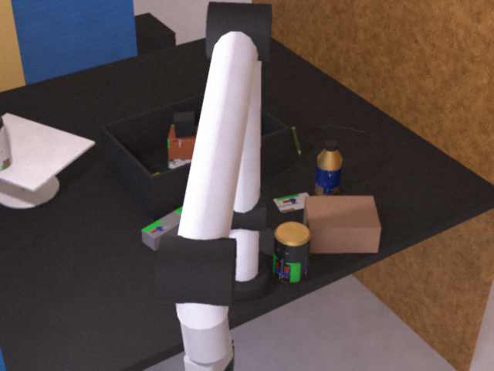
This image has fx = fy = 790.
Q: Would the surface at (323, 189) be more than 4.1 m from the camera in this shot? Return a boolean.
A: False
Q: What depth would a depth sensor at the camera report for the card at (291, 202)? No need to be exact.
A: 1.9 m
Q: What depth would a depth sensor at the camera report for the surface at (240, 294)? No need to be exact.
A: 1.6 m
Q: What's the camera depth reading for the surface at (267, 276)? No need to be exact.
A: 1.6 m
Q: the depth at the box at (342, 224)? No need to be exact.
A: 1.7 m
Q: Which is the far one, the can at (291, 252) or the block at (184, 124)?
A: The block
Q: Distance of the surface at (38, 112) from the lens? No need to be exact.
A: 2.2 m
